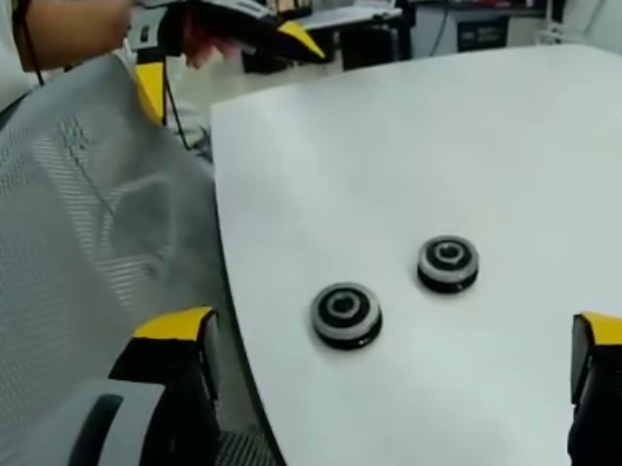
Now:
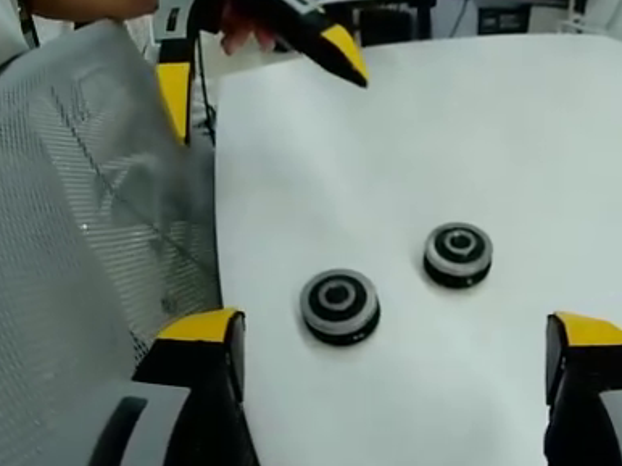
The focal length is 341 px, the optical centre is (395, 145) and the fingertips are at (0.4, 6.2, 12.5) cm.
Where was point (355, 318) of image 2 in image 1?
[360, 325]
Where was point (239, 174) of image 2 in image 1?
[237, 198]
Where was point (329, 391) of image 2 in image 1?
[340, 391]
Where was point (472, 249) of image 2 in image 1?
[461, 258]
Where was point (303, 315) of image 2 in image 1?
[313, 324]
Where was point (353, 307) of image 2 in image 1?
[358, 315]
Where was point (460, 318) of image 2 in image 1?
[453, 321]
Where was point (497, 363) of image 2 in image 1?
[490, 358]
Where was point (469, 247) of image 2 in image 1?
[458, 256]
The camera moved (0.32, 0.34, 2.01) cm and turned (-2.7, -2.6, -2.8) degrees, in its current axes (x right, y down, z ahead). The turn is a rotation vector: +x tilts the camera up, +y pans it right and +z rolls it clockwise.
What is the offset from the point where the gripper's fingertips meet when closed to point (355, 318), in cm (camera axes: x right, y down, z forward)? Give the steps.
Match in image 1: (360, 325)
Lens distortion: too large to triangulate
Depth by eye: about 15.8 cm
Right of the camera: about -2.0 cm
Down from the camera: about 8.9 cm
From the fingertips = (right, down, depth) - fingertips = (-2.0, 8.9, 15.8) - (0.4, 6.2, 12.5) = (-2.4, 2.7, 3.3) cm
Between the fingers? no
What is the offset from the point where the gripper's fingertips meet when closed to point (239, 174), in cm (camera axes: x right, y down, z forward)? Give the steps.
Match in image 1: (237, 198)
Lens distortion: too large to triangulate
Depth by eye: about 29.1 cm
Right of the camera: about -14.4 cm
Down from the camera: about 2.7 cm
From the fingertips = (right, down, depth) - fingertips = (-14.4, 2.7, 29.1) - (0.4, 6.2, 12.5) = (-14.8, -3.5, 16.6) cm
Between the fingers? no
